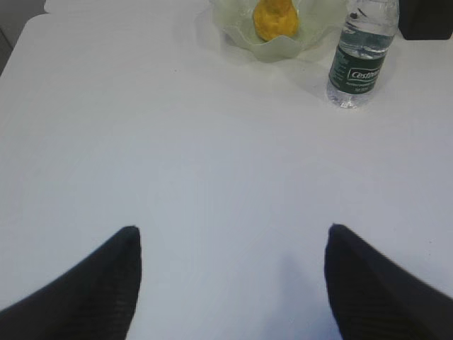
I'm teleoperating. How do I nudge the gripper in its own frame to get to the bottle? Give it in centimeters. 15.2 cm right, then 6.8 cm up, then 30.8 cm forward
